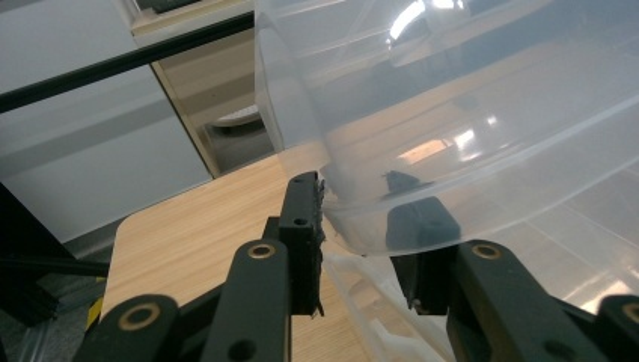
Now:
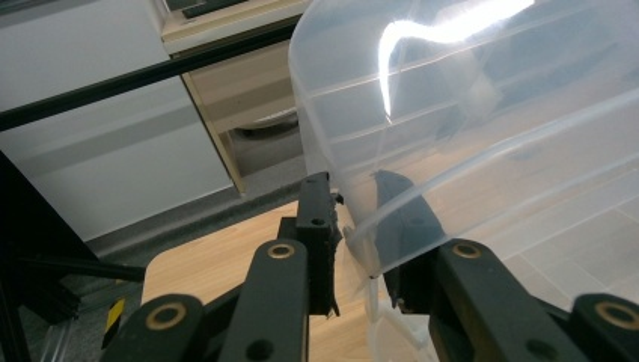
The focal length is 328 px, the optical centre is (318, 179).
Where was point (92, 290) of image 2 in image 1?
[71, 290]
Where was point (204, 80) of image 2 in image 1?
[176, 74]
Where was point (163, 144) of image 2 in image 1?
[139, 139]
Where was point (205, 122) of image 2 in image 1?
[181, 117]
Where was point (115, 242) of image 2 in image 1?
[94, 242]
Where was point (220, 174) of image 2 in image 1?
[199, 169]
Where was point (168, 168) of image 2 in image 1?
[144, 164]
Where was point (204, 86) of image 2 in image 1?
[177, 80]
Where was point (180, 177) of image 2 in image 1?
[157, 172]
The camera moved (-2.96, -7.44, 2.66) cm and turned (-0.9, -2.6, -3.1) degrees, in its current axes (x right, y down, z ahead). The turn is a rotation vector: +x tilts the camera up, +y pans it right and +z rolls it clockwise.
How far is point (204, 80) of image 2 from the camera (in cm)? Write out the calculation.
Match in image 1: (176, 74)
Lens distortion: small
Corrected for the turn = (176, 74) rotated by (0.9, 2.6, 3.1) degrees = (199, 63)
Parallax in y = 63 - 80 = -17 px
Pixels from centre = 63 - 179 = -116 px
Depth = (focal length * move down - pixels from centre * move ahead) / parallax = (328 * (-7.44) - (-116) * 2.66) / (-17) = (-2440.32 - (-308.56)) / (-17) = -2131.76 / (-17) = 125.4 cm
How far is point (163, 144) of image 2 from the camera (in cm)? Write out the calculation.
Match in image 1: (139, 139)
Lens distortion: small
Corrected for the turn = (139, 139) rotated by (0.9, 2.6, 3.1) degrees = (160, 126)
Parallax in y = 126 - 144 = -18 px
Pixels from centre = 126 - 179 = -53 px
Depth = (focal length * move down - pixels from centre * move ahead) / parallax = (328 * (-7.44) - (-53) * 2.66) / (-18) = (-2440.32 - (-140.98)) / (-18) = -2299.34 / (-18) = 127.7 cm
